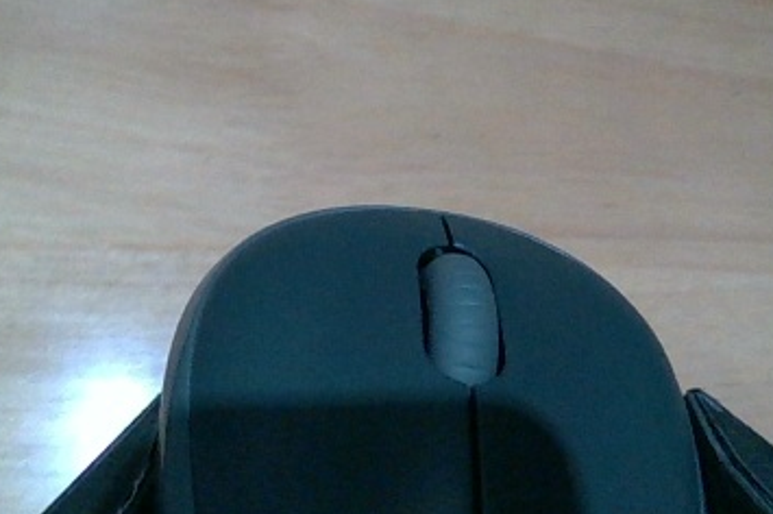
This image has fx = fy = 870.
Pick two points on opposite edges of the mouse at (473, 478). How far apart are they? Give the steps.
Physical span ≈ 5.4 cm
Edge pixels: (157, 478), (700, 478)
Apparent span = 700 - 157 = 543 px
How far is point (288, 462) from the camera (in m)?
0.079
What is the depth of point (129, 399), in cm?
12.4
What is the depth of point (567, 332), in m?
0.093
